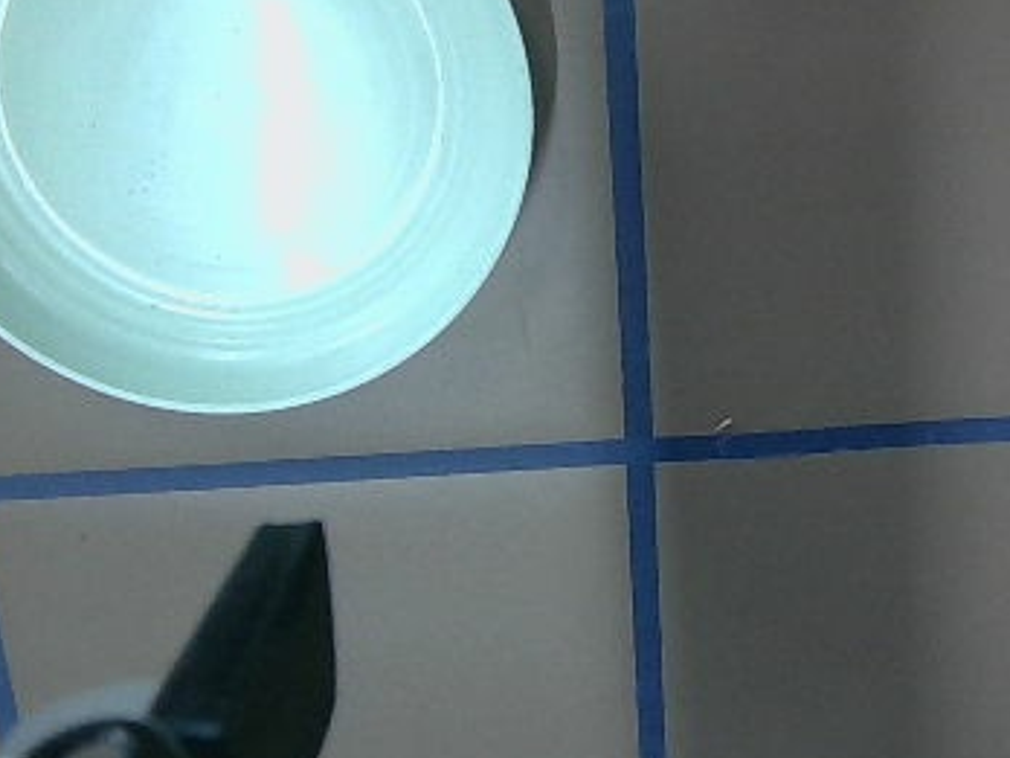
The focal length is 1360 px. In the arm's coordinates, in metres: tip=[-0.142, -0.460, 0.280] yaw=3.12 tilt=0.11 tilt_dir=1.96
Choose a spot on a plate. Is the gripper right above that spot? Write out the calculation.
Plate: at (198, 76)
Where the gripper would land: (652, 63)
Error right in the image ≈ -0.143 m
Error up in the image ≈ 0.000 m
Image right, in the arm's axes = (cos(yaw), sin(yaw)) = (cos(3.12), sin(3.12)) = (-1.000, 0.022)
Image up, in the arm's axes = (-sin(yaw), cos(yaw)) = (-0.022, -1.000)
Move = error right × image right + error up × image up = -0.143 × (-1.000, 0.022) + 0.000 × (-0.022, -1.000) = (0.143, -0.003) m
Target = tip + move = (-0.142, -0.460) + (0.143, -0.003) = (0.001, -0.463) m
Distance to move = √(0.143² + (-0.003)²) = 0.143 m
Lined up (within 0.02 m)? 0.143 ≥ 0.02, so no
